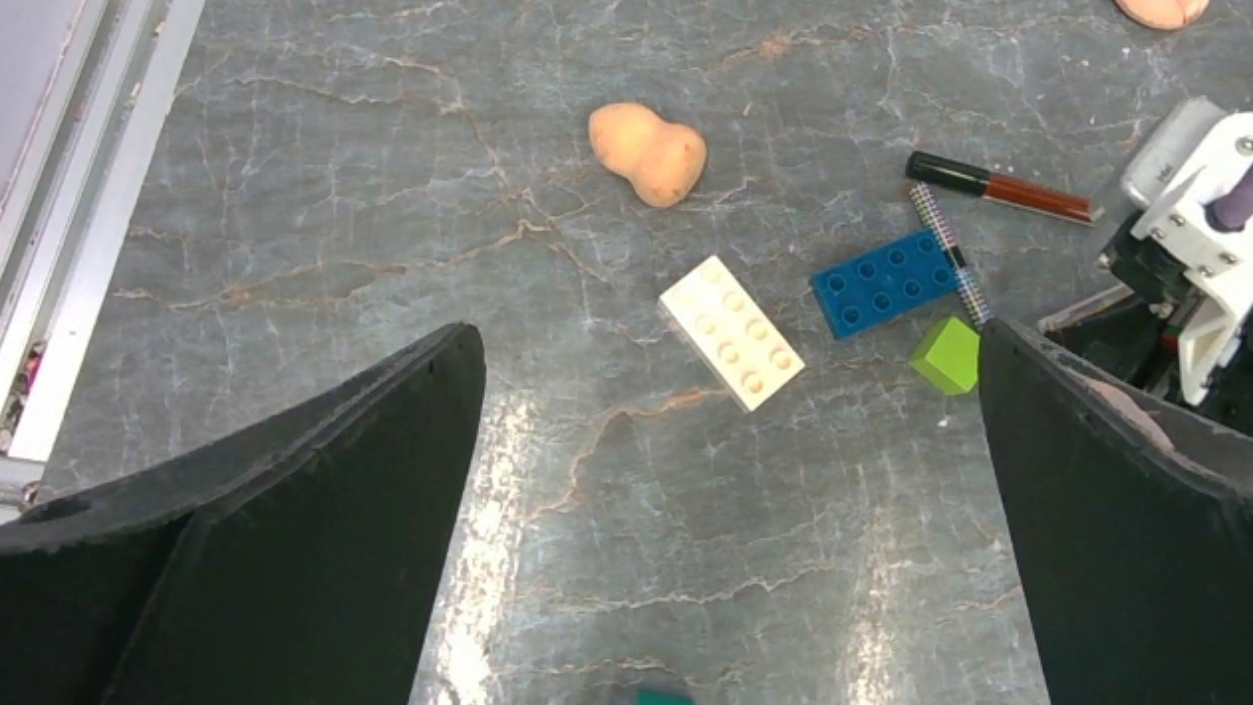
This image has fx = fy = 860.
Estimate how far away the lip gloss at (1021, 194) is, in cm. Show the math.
Actual size ≈ 9.6 cm
Edge pixels: (908, 163), (1090, 213)
Apparent size = √((1090 − 908)² + (213 − 163)²) = 189 px
Distance from the camera = focal length × actual size / apparent size = 860 × 9.6 / 189 = 43.7 cm
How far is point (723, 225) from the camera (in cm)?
40.4
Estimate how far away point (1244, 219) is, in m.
0.216
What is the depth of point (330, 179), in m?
0.384
